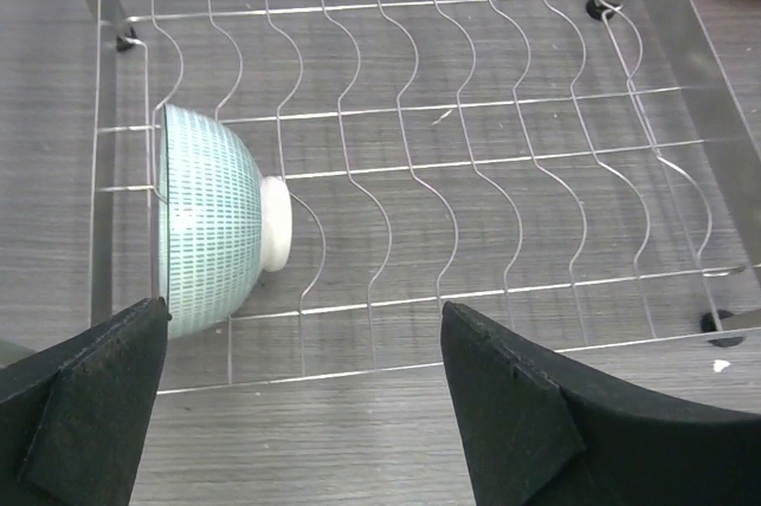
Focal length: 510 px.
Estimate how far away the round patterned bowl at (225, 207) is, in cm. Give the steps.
Actual size ~ 8.6 cm
Opposite edges: (223, 127), (226, 319)
Apparent size = sqrt((226 - 223)**2 + (319 - 127)**2) = 192 px
Depth = focal length * actual size / apparent size = 510 * 8.6 / 192 = 22.8 cm
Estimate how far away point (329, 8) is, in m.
0.401
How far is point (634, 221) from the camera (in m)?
0.349
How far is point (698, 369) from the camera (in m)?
0.317
